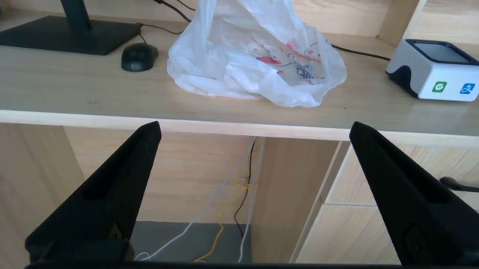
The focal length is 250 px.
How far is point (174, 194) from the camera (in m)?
1.138
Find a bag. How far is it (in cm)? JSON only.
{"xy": [218, 52], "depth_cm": 31.7}
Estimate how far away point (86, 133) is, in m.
0.918
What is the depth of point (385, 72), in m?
0.498
